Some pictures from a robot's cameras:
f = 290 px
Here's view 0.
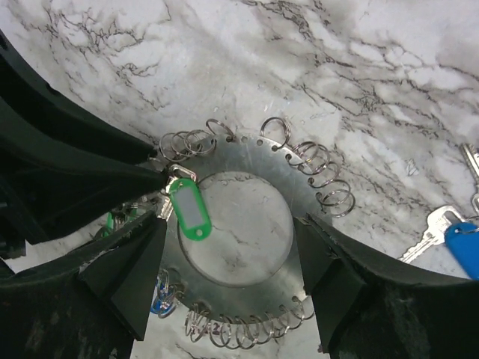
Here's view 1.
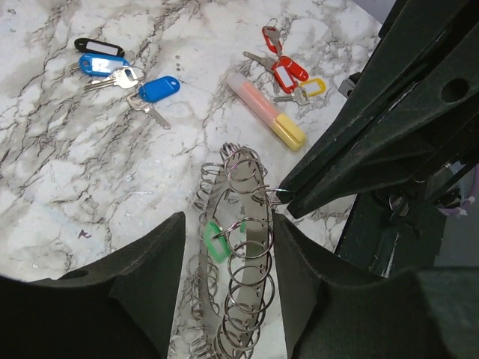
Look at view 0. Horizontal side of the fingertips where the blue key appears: right
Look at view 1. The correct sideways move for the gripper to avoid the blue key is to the right.
